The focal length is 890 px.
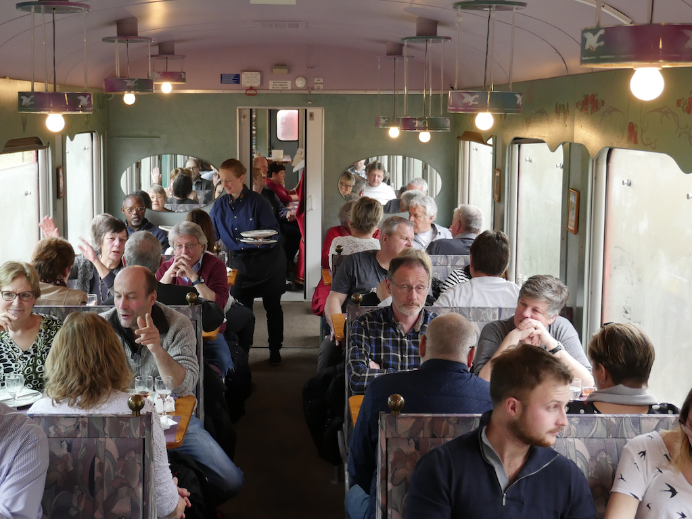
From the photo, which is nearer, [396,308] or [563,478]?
[563,478]

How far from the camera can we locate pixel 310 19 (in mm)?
7118

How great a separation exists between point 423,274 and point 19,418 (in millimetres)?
2278

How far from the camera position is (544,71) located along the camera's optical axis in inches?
255

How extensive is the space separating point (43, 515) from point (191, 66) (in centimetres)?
735

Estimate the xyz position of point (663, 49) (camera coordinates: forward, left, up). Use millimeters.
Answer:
(2227, -774, 512)

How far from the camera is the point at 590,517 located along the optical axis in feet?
9.01

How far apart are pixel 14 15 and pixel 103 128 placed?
15.4 feet

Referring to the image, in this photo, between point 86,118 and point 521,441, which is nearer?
point 521,441

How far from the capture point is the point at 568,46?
545cm

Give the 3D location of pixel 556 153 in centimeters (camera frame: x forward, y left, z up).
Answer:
(675, -157, 79)

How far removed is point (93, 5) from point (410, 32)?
109 inches

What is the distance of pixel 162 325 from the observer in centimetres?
432

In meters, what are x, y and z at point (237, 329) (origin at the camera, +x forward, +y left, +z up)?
(6.13, 0.76, -0.49)

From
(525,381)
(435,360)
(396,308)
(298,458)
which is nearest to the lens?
(525,381)

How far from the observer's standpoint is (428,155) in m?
10.1

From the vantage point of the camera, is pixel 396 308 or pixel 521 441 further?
pixel 396 308

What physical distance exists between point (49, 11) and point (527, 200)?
4.46 m

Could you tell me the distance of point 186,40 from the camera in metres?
8.35

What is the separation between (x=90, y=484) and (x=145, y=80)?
3494mm

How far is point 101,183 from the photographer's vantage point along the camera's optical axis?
9584 millimetres

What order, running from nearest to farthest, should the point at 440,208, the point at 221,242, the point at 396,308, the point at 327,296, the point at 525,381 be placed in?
the point at 525,381, the point at 396,308, the point at 327,296, the point at 221,242, the point at 440,208

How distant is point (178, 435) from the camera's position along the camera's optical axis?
3618 mm
